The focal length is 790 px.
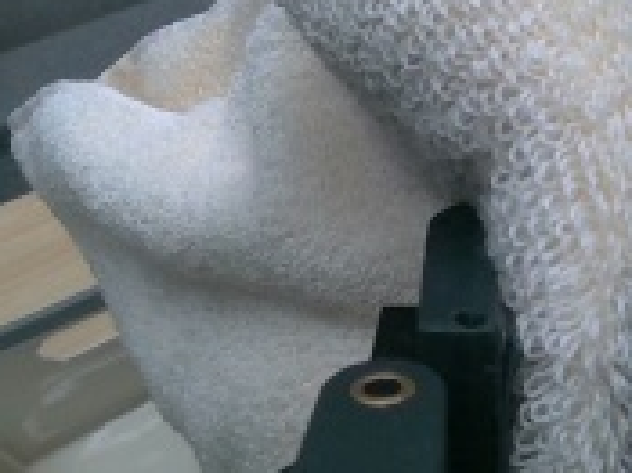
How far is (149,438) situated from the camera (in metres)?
0.408

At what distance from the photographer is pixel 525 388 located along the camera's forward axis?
0.082 metres

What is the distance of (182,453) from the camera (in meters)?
0.400

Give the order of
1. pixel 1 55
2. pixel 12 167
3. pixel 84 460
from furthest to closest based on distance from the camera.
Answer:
1. pixel 1 55
2. pixel 12 167
3. pixel 84 460

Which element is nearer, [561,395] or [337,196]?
[561,395]

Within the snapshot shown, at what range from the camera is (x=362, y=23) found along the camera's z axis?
0.290ft

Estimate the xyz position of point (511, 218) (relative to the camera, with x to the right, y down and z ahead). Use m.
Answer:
(0.022, -0.002, 0.085)

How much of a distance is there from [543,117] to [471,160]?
1.0 centimetres

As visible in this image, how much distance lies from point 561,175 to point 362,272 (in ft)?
0.134

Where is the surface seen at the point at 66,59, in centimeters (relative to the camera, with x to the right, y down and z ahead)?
(-45.1, -33.1, 156.5)

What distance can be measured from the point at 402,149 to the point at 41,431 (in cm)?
33.8

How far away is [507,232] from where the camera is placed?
8.6 centimetres

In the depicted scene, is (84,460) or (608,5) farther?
(84,460)

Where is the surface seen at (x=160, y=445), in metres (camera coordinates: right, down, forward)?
(-0.073, 0.102, 0.404)

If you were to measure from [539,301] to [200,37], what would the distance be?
0.391 feet

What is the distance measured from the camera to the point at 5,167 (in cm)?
142.2

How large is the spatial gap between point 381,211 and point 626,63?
43mm

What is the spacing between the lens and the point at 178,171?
0.480 feet

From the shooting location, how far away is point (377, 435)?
0.218ft

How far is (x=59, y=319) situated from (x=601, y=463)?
1.048 ft

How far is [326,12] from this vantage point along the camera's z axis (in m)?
0.091

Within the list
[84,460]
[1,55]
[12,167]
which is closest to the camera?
[84,460]
